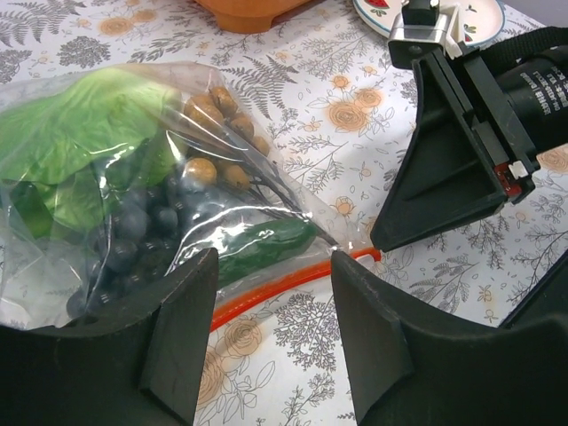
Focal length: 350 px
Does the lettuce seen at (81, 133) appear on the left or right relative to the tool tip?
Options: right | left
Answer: left
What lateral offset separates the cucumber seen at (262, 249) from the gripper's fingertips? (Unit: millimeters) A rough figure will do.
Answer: left: 8mm
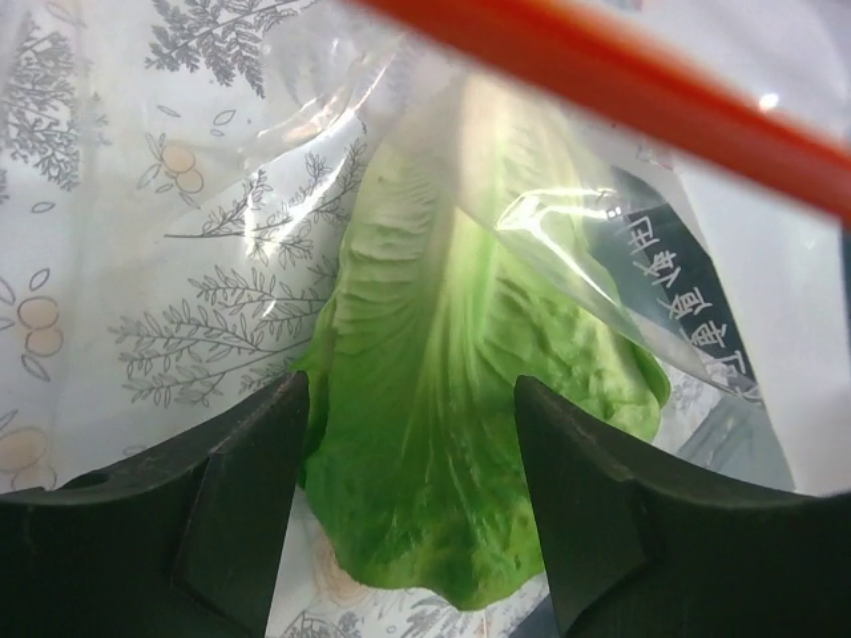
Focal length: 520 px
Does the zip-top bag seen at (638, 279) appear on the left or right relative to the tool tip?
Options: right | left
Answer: right
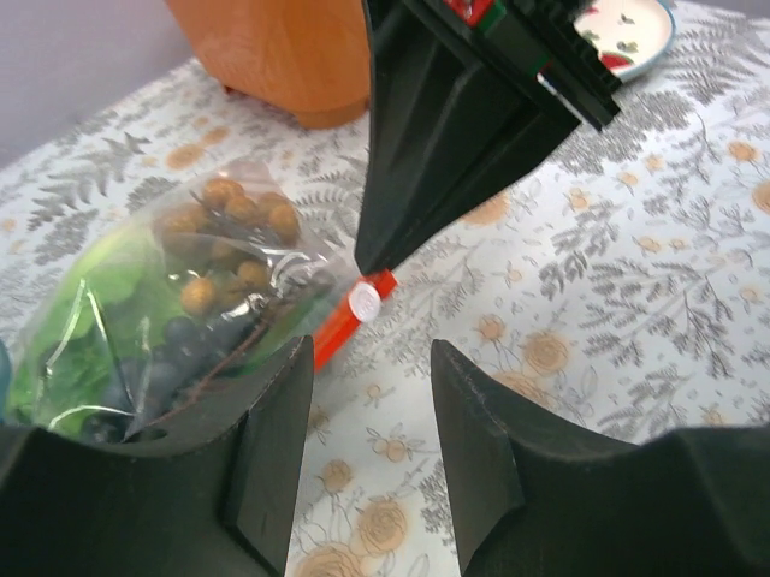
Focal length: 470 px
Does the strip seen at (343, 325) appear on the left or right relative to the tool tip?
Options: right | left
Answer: left
